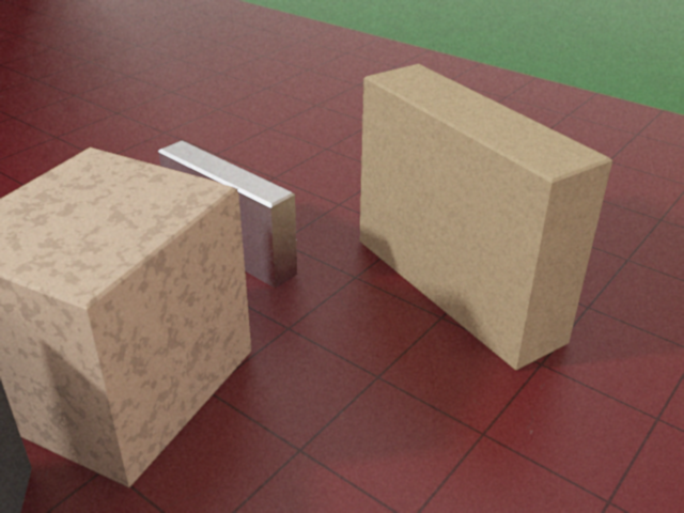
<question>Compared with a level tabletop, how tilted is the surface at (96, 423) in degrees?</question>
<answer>90</answer>
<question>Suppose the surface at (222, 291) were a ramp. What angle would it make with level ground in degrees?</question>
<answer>90</answer>
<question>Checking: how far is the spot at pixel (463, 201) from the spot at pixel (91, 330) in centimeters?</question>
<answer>13</answer>
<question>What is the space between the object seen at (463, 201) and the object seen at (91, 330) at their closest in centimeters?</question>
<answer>7</answer>
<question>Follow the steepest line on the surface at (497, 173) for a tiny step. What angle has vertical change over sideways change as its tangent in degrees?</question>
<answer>90</answer>
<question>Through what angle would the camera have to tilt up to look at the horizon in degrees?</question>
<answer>35</answer>
